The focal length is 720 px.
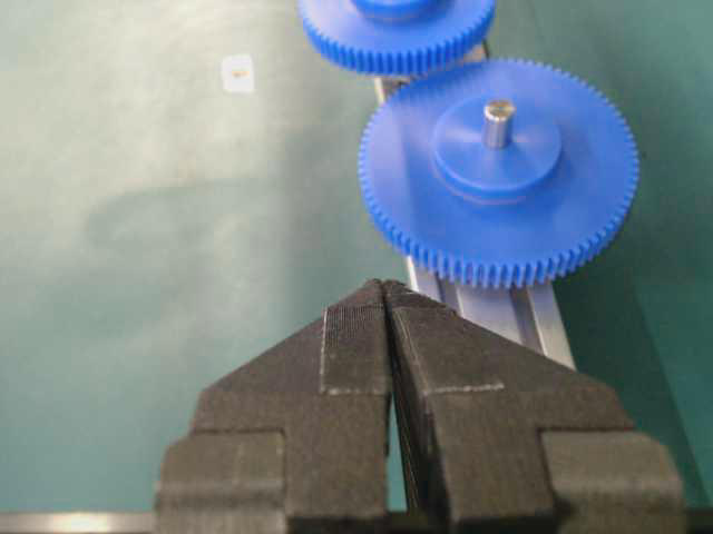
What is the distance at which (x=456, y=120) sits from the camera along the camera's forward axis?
0.329 m

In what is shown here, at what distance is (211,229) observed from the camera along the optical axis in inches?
15.59

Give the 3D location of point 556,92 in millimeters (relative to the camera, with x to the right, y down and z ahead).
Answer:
(97, -88, 345)

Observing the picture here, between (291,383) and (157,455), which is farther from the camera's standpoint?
(157,455)

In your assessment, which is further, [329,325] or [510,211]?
[510,211]

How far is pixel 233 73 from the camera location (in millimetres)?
456

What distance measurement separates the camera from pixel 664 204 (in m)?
0.374

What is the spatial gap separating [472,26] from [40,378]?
27.1cm

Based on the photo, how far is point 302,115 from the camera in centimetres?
43.2

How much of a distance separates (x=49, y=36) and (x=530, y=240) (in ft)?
1.217

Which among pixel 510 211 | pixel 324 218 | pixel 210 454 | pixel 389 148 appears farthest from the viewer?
pixel 324 218

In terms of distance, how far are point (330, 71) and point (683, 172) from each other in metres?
0.212

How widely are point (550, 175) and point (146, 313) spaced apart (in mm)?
211

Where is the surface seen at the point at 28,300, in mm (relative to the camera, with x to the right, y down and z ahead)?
(-172, 12, 385)

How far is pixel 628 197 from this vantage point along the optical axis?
31.1 cm

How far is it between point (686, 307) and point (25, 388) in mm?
324

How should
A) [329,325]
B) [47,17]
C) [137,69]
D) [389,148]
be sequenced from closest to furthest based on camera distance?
[329,325] → [389,148] → [137,69] → [47,17]

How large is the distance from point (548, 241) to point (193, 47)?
0.286m

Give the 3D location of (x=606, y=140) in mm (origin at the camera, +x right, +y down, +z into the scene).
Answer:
(115, -62, 327)

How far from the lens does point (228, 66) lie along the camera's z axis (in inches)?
18.11

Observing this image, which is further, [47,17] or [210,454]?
[47,17]

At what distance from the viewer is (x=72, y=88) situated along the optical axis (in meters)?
0.465

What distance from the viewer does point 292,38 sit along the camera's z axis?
0.466 meters
